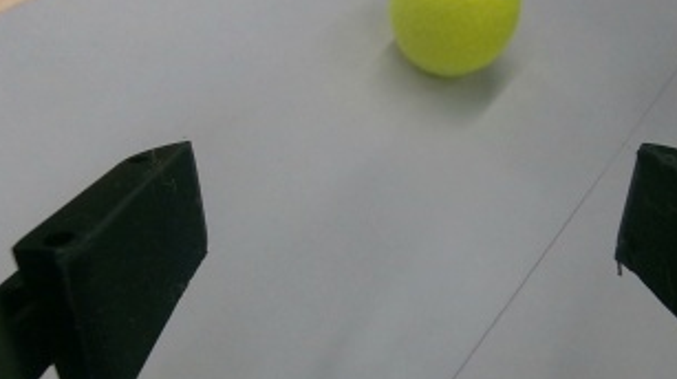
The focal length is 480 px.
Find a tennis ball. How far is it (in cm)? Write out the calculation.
Location: (455, 7)
Opposite edges: (391, 9), (519, 9)
Apparent span = 519 - 391 = 128 px
True span ~ 6.1 cm
Depth = focal length * true span / apparent span = 480 * 6.1 / 128 = 22.9 cm
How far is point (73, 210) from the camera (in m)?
0.071
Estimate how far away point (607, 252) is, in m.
0.226
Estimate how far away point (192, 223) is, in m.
0.092
